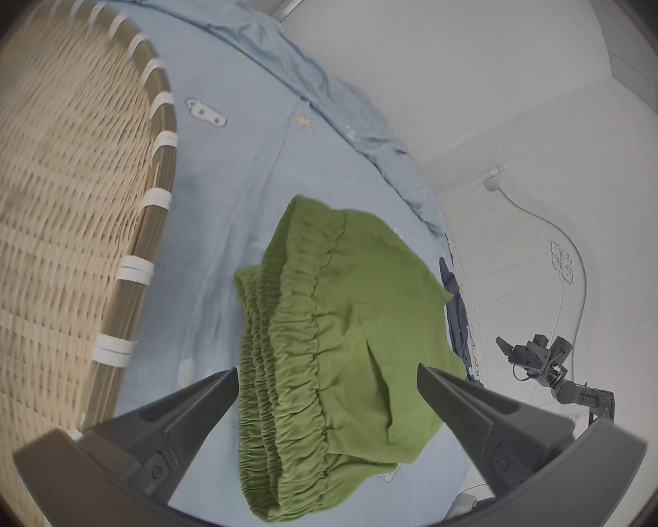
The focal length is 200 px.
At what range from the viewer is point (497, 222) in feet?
2.918

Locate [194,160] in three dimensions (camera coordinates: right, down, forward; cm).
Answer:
(-11.3, -8.8, 13.6)

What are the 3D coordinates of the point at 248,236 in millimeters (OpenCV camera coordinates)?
(-66, -23, 152)

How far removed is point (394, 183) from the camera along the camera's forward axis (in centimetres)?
57.2

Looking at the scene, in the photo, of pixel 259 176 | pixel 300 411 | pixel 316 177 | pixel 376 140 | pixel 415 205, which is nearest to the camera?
pixel 300 411

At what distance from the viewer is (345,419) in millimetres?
95

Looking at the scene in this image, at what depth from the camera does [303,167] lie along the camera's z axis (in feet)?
0.827

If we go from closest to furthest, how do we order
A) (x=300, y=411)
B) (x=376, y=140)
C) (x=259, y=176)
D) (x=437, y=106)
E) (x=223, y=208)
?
(x=300, y=411)
(x=223, y=208)
(x=259, y=176)
(x=376, y=140)
(x=437, y=106)

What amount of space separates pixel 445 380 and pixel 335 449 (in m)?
0.069

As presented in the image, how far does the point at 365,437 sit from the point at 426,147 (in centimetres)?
188.5

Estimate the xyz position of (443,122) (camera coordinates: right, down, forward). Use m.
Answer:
(0.883, -1.107, 1.212)

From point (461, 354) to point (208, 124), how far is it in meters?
0.773

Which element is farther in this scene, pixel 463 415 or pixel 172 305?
pixel 172 305

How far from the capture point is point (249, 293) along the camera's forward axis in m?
0.120

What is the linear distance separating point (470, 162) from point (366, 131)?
1.275m

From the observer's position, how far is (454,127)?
4.041 ft

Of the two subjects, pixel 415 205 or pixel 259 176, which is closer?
pixel 259 176

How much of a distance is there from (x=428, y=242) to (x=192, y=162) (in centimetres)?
70.9

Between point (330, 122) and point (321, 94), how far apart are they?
0.074m

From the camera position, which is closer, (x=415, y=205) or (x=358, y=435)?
(x=358, y=435)

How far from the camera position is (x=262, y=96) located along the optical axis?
25.0 centimetres

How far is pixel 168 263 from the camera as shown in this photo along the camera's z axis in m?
0.100

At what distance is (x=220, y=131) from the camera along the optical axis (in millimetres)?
168
